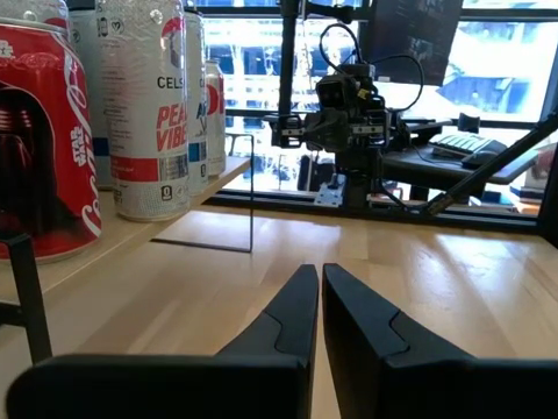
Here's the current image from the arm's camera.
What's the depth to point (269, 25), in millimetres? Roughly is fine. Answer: 3245 mm
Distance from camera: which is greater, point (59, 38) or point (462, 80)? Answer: Point (462, 80)
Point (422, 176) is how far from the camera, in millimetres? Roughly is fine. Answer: 992 mm
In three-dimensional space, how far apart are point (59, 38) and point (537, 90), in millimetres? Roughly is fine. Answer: 3867 mm
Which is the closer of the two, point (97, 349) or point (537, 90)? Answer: Point (97, 349)
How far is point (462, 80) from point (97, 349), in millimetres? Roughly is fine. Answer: 3609 mm
